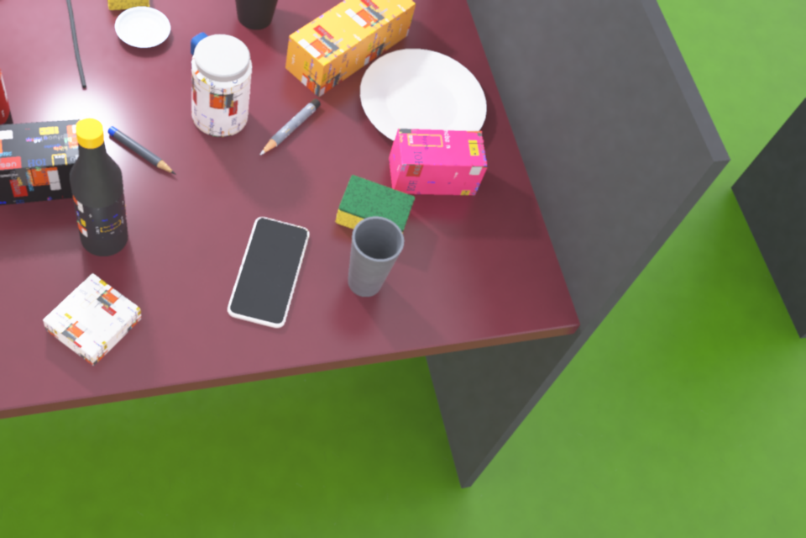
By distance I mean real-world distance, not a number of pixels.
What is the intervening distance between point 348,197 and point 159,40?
1.267 ft

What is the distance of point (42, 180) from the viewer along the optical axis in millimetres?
1268

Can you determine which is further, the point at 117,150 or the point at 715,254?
the point at 715,254

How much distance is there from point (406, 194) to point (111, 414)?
868mm

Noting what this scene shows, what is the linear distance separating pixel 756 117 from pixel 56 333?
201.1 centimetres

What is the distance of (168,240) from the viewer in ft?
4.307

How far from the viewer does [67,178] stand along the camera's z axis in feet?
4.191

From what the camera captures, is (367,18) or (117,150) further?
(367,18)

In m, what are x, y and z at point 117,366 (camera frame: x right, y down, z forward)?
(-0.348, 0.118, 1.215)

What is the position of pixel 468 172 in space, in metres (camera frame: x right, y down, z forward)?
(0.090, -0.134, 1.388)

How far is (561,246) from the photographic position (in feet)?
4.580

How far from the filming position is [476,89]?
1.520m

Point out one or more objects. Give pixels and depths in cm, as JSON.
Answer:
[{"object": "sponge", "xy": [373, 203], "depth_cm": 135.4}, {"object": "plate", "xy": [421, 93], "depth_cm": 151.2}]

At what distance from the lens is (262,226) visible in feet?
4.397

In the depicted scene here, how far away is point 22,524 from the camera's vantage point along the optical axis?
178.3 cm

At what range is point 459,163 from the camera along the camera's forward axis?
1.373 meters

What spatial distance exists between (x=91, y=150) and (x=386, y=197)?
412 millimetres
